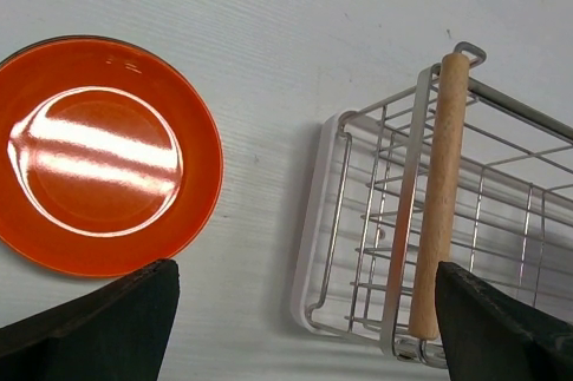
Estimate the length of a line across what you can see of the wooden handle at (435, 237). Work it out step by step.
True size ≈ 14.4 cm
Edge pixels: (423, 339), (459, 53)
Size in pixels = √((459 − 423)² + (339 − 53)²) = 288 px
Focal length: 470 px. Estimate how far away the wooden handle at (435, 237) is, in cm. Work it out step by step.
Distance = focal length × true size ÷ size in pixels = 470 × 14.4 ÷ 288 = 23.5 cm
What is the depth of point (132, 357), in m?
0.115
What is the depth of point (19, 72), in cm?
27.4
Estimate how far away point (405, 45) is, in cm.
45.1
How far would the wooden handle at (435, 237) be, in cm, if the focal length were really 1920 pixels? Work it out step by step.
Distance = focal length × true size ÷ size in pixels = 1920 × 14.4 ÷ 288 = 96.0 cm
